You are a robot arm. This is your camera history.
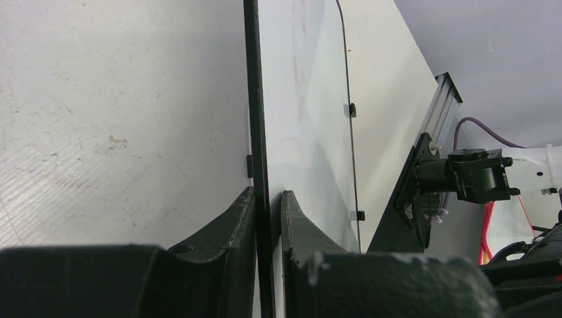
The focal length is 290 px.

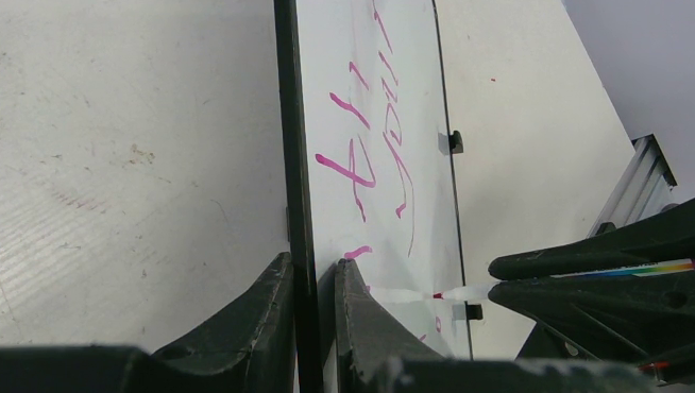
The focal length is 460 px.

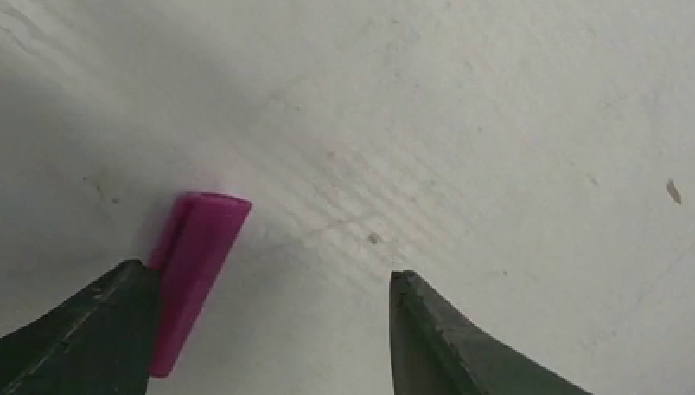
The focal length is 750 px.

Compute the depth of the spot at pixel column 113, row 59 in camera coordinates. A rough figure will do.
142 mm.
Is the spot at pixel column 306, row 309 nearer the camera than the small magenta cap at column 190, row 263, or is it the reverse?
The small magenta cap at column 190, row 263.
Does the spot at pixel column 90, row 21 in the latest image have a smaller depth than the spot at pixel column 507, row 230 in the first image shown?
Yes.
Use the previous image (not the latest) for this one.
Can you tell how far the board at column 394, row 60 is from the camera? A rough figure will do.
257 mm.
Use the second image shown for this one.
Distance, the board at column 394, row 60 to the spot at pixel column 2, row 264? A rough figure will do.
238 mm.
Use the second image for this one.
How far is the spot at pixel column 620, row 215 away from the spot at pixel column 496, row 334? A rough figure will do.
305 mm.
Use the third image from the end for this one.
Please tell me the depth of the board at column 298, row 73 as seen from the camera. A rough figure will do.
188 mm.
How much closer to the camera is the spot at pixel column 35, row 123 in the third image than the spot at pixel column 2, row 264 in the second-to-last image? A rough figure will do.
99 mm.
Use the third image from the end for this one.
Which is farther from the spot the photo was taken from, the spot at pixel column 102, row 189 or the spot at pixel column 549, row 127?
The spot at pixel column 549, row 127.
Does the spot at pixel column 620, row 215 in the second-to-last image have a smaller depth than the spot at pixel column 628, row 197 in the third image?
No.
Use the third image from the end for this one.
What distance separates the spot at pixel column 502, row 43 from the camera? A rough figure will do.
584 mm.
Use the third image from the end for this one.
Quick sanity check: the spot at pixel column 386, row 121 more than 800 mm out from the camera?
No.
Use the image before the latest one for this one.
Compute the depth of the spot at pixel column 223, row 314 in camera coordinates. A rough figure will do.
93 mm.
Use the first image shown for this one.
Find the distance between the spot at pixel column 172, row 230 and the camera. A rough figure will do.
275 mm.
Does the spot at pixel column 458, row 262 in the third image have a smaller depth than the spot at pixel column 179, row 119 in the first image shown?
Yes.
